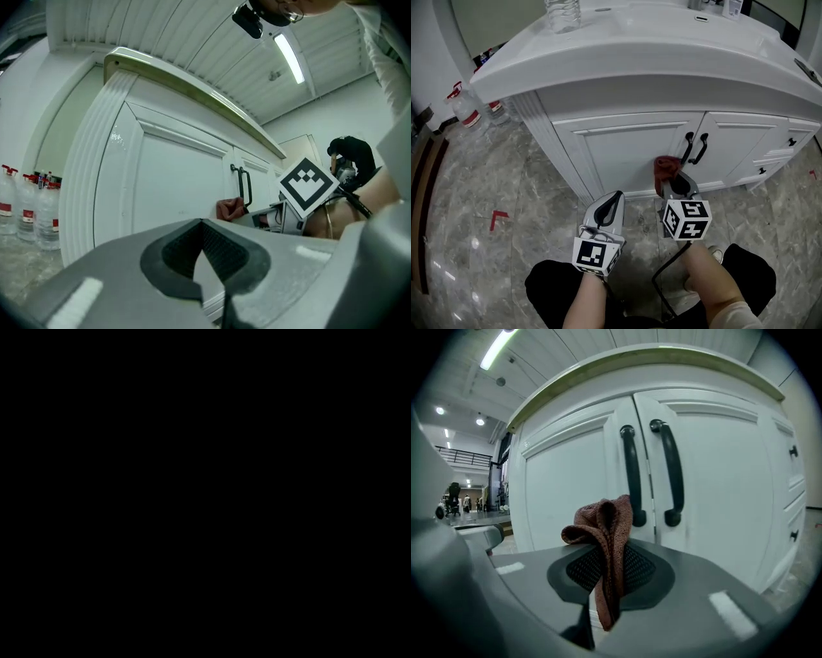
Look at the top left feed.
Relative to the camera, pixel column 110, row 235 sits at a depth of 0.090 m.
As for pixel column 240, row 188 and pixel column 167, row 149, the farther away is pixel column 240, row 188.
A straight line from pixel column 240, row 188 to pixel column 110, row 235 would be 0.263 m long.
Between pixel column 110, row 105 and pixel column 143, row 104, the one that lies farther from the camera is pixel column 143, row 104.
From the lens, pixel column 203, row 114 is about 0.268 m away.
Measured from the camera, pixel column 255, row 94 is 2.295 m away.
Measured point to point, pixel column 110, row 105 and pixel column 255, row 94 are 3.097 m apart.
